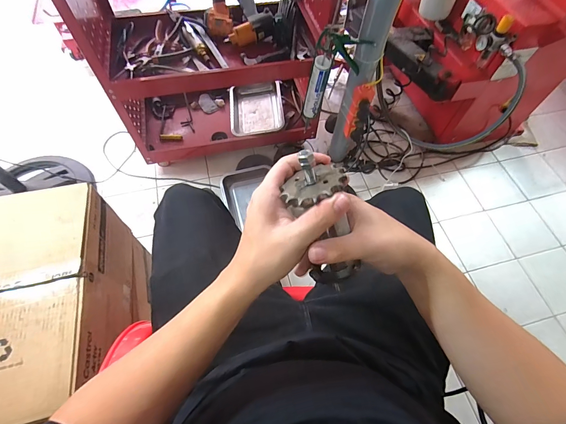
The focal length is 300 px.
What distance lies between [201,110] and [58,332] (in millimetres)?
1052

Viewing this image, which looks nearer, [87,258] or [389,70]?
[87,258]

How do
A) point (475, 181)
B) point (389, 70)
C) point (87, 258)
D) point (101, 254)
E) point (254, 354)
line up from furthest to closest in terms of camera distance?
point (389, 70)
point (475, 181)
point (101, 254)
point (87, 258)
point (254, 354)

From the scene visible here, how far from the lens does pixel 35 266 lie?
0.529 m

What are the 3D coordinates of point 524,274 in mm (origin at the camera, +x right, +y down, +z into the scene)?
(861, 222, 1071)

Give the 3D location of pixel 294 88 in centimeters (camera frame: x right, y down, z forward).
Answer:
(5.5, -56.6, 137.5)

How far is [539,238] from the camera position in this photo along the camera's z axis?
121.3 cm

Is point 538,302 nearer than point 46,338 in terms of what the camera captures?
No

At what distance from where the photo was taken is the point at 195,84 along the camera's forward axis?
4.252 ft

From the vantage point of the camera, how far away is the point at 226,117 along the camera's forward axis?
4.260ft

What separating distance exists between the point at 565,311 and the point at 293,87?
1.334 metres

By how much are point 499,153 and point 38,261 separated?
1.669 metres

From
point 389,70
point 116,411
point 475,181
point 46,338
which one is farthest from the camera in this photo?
point 389,70

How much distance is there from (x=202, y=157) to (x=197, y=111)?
0.231 meters

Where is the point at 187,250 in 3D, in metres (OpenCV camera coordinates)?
(-0.145, 0.059, 0.459)

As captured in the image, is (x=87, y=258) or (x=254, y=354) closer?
(x=254, y=354)

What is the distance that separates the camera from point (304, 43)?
41.50 inches

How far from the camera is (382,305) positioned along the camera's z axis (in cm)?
42.9

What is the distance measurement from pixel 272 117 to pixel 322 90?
336mm

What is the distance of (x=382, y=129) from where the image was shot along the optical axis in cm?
133.4

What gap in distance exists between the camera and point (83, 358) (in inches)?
18.78

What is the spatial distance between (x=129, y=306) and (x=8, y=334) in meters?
0.239

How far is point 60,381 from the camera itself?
17.21 inches
